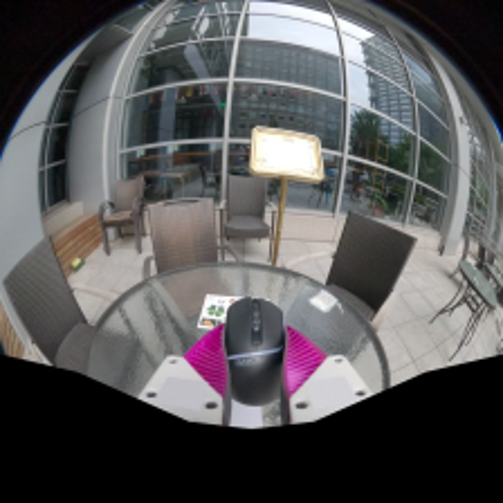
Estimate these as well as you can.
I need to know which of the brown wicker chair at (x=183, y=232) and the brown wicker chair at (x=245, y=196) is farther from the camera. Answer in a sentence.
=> Comparing the brown wicker chair at (x=183, y=232) with the brown wicker chair at (x=245, y=196), the object at greater depth is the brown wicker chair at (x=245, y=196).
